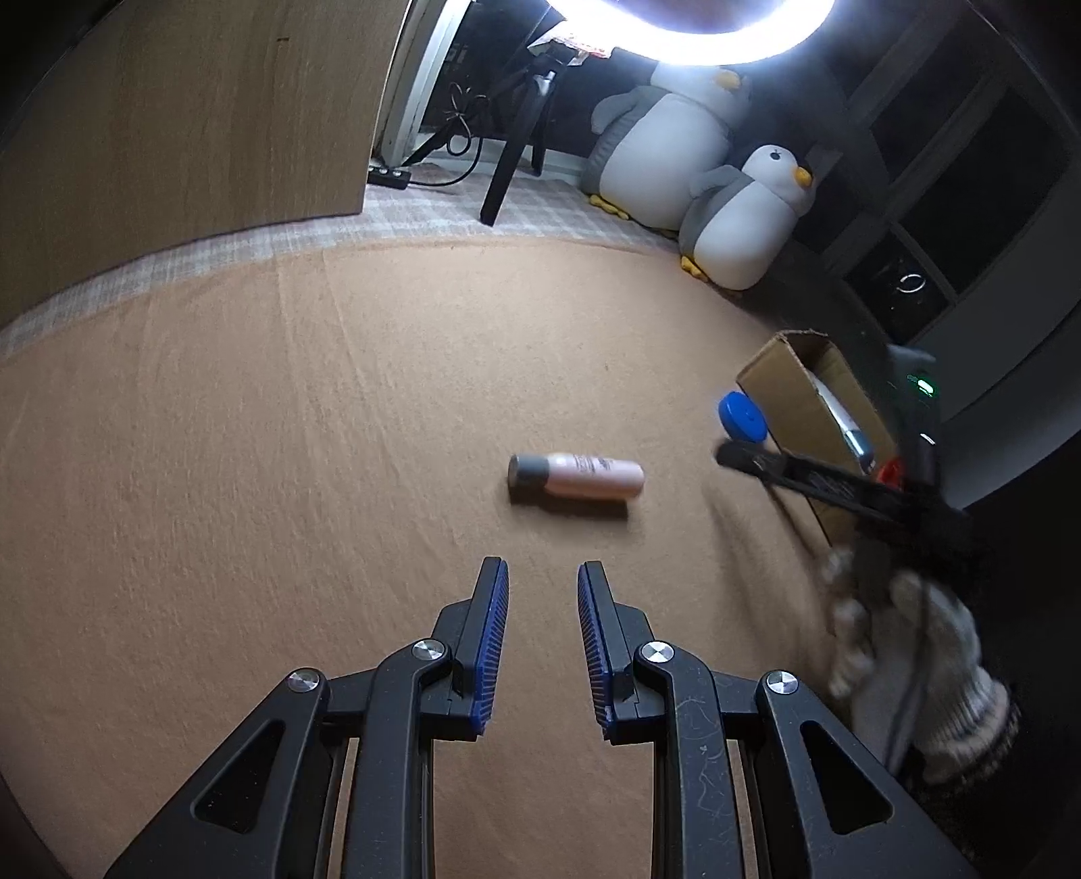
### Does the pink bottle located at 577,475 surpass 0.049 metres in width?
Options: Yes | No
No

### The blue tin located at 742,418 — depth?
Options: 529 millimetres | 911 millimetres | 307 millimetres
307 millimetres

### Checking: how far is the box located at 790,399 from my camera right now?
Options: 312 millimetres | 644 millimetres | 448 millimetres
312 millimetres

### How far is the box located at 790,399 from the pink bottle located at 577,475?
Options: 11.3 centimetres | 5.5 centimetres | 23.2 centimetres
23.2 centimetres

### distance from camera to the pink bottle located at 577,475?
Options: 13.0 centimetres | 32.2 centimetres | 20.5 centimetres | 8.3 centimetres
20.5 centimetres

